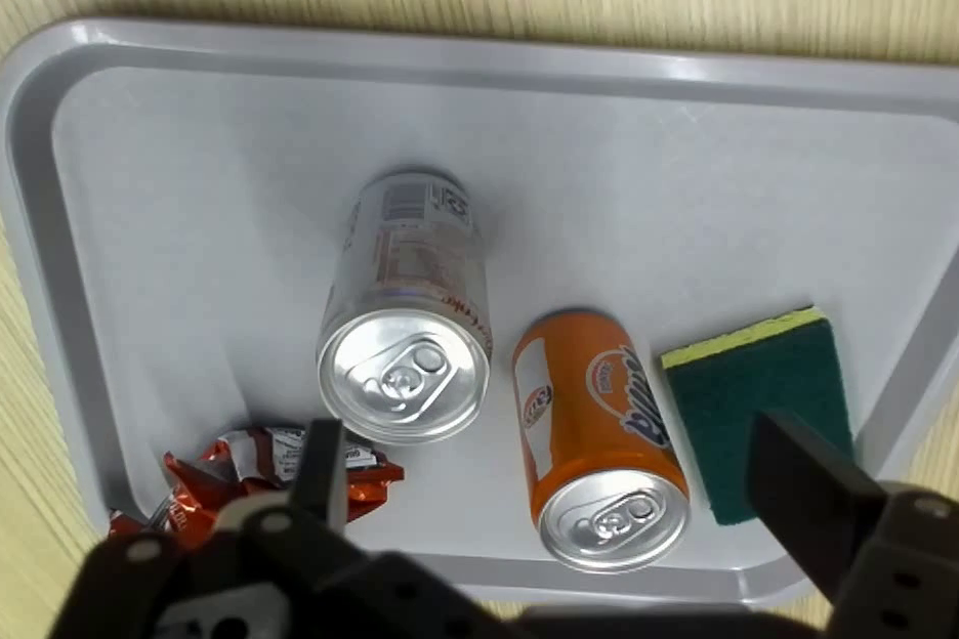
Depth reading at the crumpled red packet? The crumpled red packet sits about 33.1 cm away.
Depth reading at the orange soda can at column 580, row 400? The orange soda can at column 580, row 400 sits about 27.8 cm away.
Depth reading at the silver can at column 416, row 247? The silver can at column 416, row 247 sits about 24.5 cm away.
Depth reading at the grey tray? The grey tray sits about 25.8 cm away.
